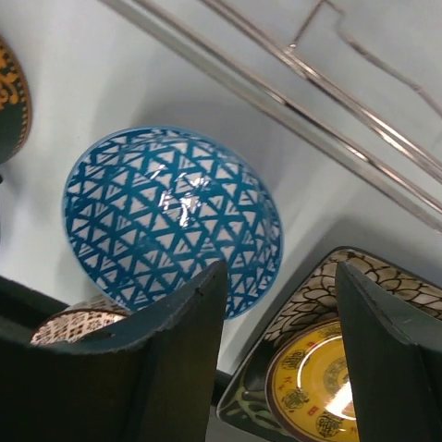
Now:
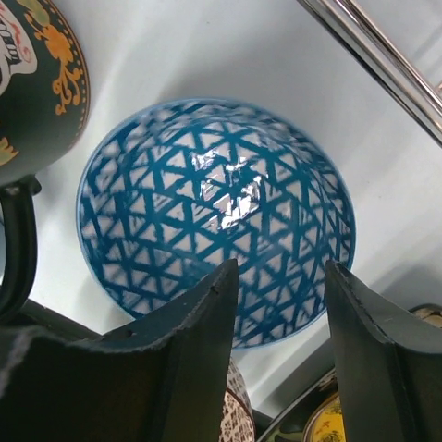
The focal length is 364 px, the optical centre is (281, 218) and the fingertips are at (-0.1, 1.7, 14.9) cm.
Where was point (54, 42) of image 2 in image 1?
out of view
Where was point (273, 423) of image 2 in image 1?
[231, 379]
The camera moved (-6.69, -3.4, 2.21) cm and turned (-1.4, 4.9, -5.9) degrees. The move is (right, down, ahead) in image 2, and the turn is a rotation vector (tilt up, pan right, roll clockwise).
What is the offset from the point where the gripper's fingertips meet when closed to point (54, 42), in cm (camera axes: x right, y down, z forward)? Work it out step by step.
Same point in image 1: out of view, so can't triangulate
Depth by eye: about 15.6 cm
Right of the camera = (x - centre x) * depth / focal length = (54 - 281) * 15.6 / 364 = -9.7 cm
Down from the camera = (y - centre y) * depth / focal length = (42 - 218) * 15.6 / 364 = -7.5 cm
Offset = (right, down, depth) - fingertips = (-9.7, -7.5, 15.6) - (-0.1, 1.7, 14.9) = (-9.6, -9.2, 0.7) cm
Between the fingers? no
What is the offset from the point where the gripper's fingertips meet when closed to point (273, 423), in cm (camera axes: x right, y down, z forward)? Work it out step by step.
Same point in image 1: (231, 379)
Lens distortion: small
Corrected for the turn = (231, 379) rotated by (1.4, -4.9, 5.9) degrees = (183, 364)
Shift in x = 183 - 273 = -90 px
Pixels from centre = 183 - 281 = -98 px
Depth = (focal length * move right - pixels from centre * move ahead) / shift = (364 * (-6.69) - (-98) * 2.21) / (-90) = (-2435.16 - (-216.58)) / (-90) = -2218.58 / (-90) = 24.7 cm
Right of the camera: about -0.6 cm
Down from the camera: about 14.1 cm
Offset = (right, down, depth) - fingertips = (-0.6, 14.1, 24.7) - (-0.1, 1.7, 14.9) = (-0.5, 12.4, 9.8) cm
Between the fingers? no
